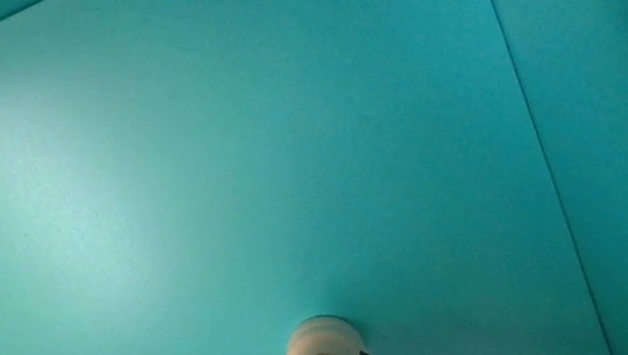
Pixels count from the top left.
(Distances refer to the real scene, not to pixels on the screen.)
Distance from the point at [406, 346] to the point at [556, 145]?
4.7 centimetres
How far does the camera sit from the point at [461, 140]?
10.4 centimetres
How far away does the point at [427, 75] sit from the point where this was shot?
10.2 centimetres
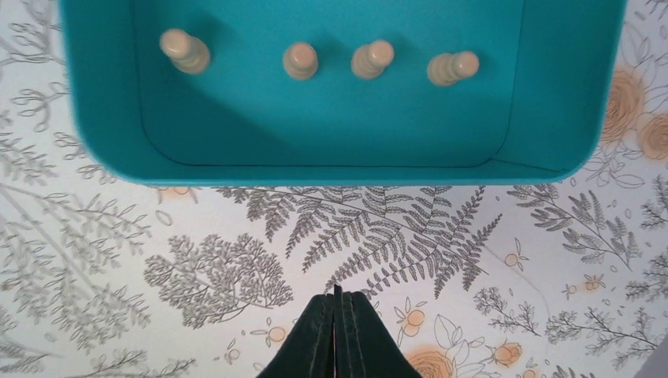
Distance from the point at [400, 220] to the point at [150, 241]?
12.9 centimetres
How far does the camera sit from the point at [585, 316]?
22.0 centimetres
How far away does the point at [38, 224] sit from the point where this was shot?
15.6 centimetres
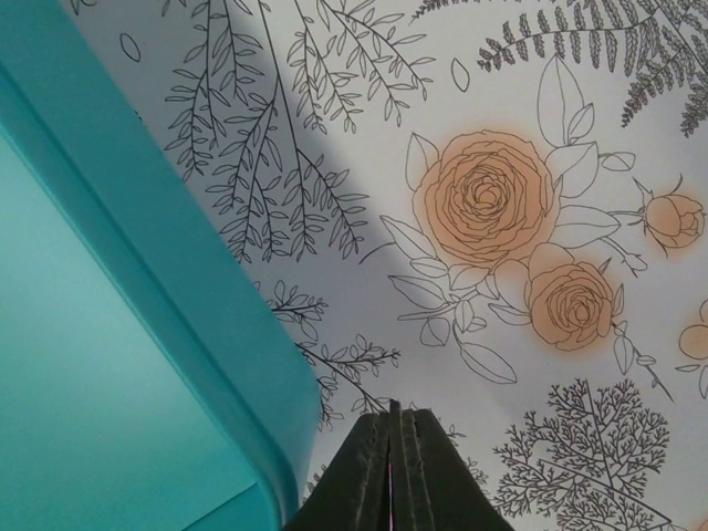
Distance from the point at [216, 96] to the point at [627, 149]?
11.8 centimetres
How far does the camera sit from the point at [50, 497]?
14.5 centimetres
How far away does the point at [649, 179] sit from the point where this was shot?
13.3 centimetres
